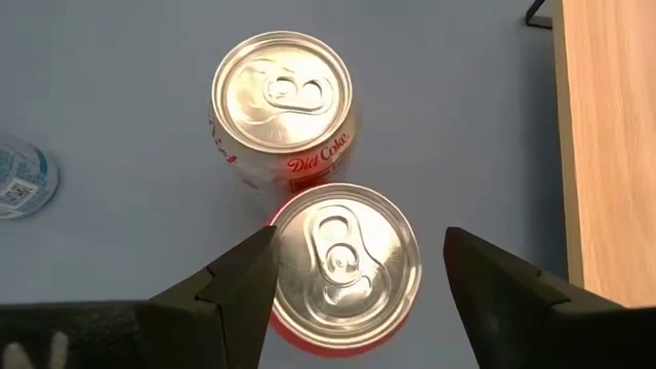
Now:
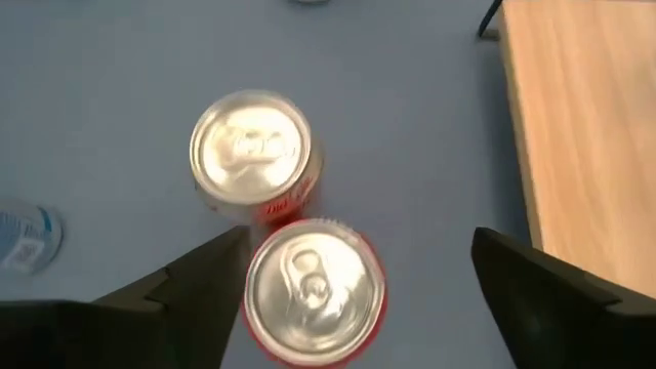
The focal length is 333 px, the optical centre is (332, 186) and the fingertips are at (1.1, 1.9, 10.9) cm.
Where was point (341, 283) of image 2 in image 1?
[373, 258]
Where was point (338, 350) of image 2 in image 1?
[364, 334]
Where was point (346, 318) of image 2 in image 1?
[376, 299]
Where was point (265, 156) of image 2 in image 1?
[299, 103]
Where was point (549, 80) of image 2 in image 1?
[604, 75]
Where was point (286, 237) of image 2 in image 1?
[314, 198]
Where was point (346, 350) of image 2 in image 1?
[373, 335]
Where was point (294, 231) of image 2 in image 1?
[324, 192]
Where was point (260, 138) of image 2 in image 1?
[295, 83]
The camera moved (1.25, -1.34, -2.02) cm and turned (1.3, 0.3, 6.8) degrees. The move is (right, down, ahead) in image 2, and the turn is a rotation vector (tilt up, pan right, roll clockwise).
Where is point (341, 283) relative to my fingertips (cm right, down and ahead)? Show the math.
Match in image 1: (373, 258)
Lens distortion: small
Corrected for the turn = (373, 258) rotated by (-1.3, -0.3, -6.8) degrees = (380, 261)
Disparity in x = 380 - 341 = 39 px
Pixels from centre = 380 - 332 = 48 px
Depth = (focal length * move right - pixels from centre * move ahead) / disparity = (333 * 1.25 - 48 * (-2.02)) / 39 = (416.25 - (-96.96)) / 39 = 513.21 / 39 = 13.2 cm
Right of the camera = (x - centre x) * depth / focal length = (341 - 332) * 13.2 / 333 = 0.4 cm
Down from the camera = (y - centre y) * depth / focal length = (283 - 186) * 13.2 / 333 = 3.8 cm
From the fingertips = (right, down, depth) - fingertips = (0.4, 3.8, 13.2) - (1.1, 1.9, 10.9) = (-0.7, 1.9, 2.3) cm
Between the fingers? no
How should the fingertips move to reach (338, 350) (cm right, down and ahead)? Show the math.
Match in image 1: (364, 334)
Lens distortion: small
Corrected for the turn = (364, 334) rotated by (-1.3, -0.3, -6.8) degrees = (380, 338)
Disparity in x = 380 - 338 = 42 px
Pixels from centre = 380 - 332 = 48 px
Depth = (focal length * move right - pixels from centre * move ahead) / disparity = (333 * 1.25 - 48 * (-2.02)) / 42 = (416.25 - (-96.96)) / 42 = 513.21 / 42 = 12.2 cm
Right of the camera = (x - centre x) * depth / focal length = (338 - 332) * 12.2 / 333 = 0.2 cm
Down from the camera = (y - centre y) * depth / focal length = (350 - 186) * 12.2 / 333 = 6.0 cm
From the fingertips = (right, down, depth) - fingertips = (0.2, 6.0, 12.2) - (1.1, 1.9, 10.9) = (-0.9, 4.1, 1.3) cm
Between the fingers? no
